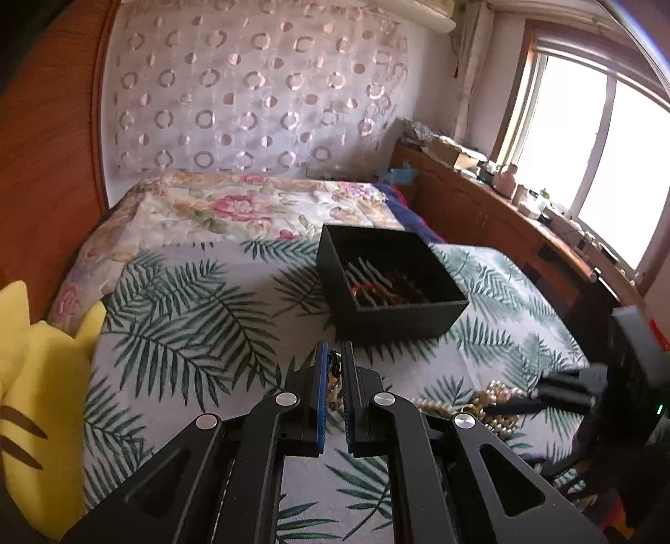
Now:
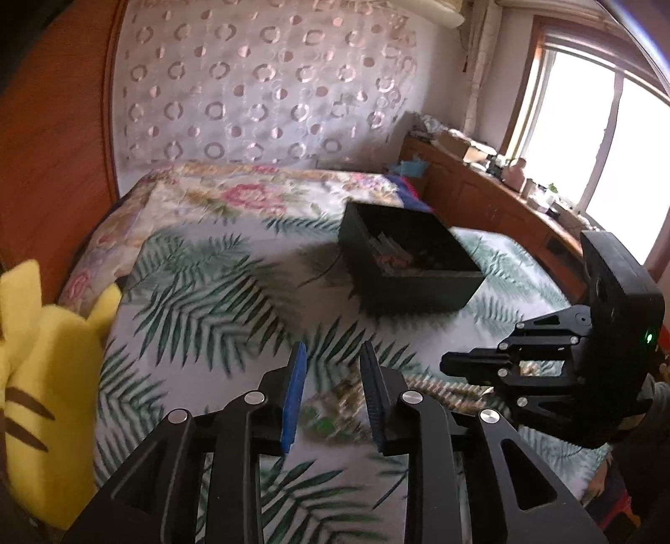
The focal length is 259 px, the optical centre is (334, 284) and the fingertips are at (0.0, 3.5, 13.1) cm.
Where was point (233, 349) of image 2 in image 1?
[207, 383]
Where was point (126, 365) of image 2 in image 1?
[108, 397]
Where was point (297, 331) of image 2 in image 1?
[271, 364]
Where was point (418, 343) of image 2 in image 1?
[396, 375]
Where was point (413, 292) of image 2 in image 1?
[390, 323]
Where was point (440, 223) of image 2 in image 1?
[424, 243]
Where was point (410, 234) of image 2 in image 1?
[391, 257]
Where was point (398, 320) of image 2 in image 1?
[375, 351]
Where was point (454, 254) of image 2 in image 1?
[436, 278]
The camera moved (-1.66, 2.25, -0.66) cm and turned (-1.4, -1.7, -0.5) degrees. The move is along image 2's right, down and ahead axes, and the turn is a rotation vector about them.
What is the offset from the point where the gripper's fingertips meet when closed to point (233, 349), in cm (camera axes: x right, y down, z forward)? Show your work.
Same point in image 1: (207, 383)
Lens distortion: too large to triangulate
Depth by eye ≈ 18.8 cm
Right of the camera ≈ -8.0 cm
Down from the camera ≈ 5.1 cm
From the fingertips = (right, down, depth) - fingertips = (-8.0, 5.1, 18.8) - (0.0, 3.5, 13.1) = (-8.0, 1.6, 5.7) cm
Would the fingertips close on that exact spot? no
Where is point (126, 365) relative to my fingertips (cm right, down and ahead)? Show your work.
Same point in image 1: (108, 397)
Lens distortion: too large to triangulate
Depth by eye ≈ 14.8 cm
Right of the camera ≈ -16.7 cm
Down from the camera ≈ 6.5 cm
From the fingertips = (right, down, depth) - fingertips = (-16.7, 6.5, 14.8) - (0.0, 3.5, 13.1) = (-16.7, 3.0, 1.7) cm
Would the fingertips close on that exact spot? no
